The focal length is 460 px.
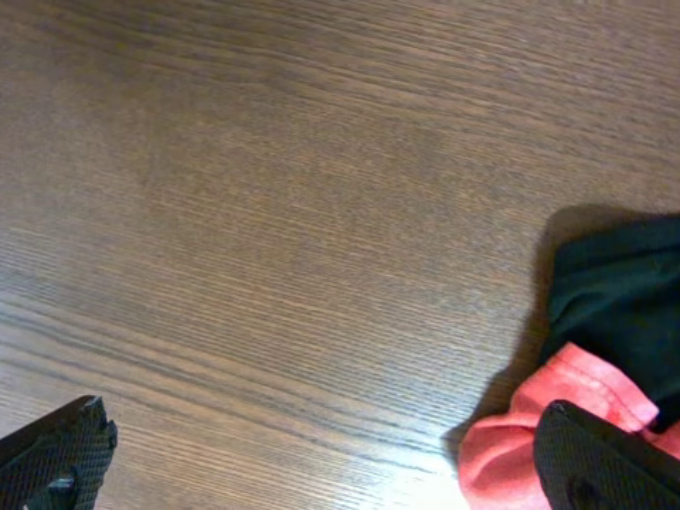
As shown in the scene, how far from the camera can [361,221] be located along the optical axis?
22.7 cm

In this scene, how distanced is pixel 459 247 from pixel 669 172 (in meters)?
0.105

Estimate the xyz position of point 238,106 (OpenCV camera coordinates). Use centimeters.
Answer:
(-5.0, -7.3, 22.4)

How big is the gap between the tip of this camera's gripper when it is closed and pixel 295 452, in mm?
156

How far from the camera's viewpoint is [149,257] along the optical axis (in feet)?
0.753

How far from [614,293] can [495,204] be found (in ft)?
0.219

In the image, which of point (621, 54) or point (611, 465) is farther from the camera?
point (621, 54)

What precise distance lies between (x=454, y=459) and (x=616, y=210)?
0.480 feet

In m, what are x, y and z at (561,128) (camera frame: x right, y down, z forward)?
(0.106, -0.061, 0.223)

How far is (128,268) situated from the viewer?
23.0 centimetres

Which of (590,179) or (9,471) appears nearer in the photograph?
(9,471)

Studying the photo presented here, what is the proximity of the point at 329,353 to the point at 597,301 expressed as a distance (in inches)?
5.01

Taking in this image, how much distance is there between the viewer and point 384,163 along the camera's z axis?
0.225m

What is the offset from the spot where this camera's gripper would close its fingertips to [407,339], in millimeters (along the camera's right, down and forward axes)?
(37, 7, 135)

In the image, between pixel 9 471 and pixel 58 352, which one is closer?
pixel 9 471

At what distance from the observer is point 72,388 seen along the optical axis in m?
0.234

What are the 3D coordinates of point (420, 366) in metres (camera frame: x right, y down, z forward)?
(0.040, 0.055, 0.230)

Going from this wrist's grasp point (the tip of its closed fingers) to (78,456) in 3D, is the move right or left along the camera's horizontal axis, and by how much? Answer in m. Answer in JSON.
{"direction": "left", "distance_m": 0.044}

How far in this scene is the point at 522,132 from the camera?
223 millimetres

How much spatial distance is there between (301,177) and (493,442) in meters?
0.157

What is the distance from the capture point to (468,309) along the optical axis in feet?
0.749

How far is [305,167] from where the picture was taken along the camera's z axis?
0.226 metres

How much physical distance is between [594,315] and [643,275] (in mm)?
29

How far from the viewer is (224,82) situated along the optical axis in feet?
0.734

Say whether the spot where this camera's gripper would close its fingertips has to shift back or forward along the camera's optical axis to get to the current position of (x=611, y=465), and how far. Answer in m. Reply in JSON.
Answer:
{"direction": "back", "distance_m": 0.021}
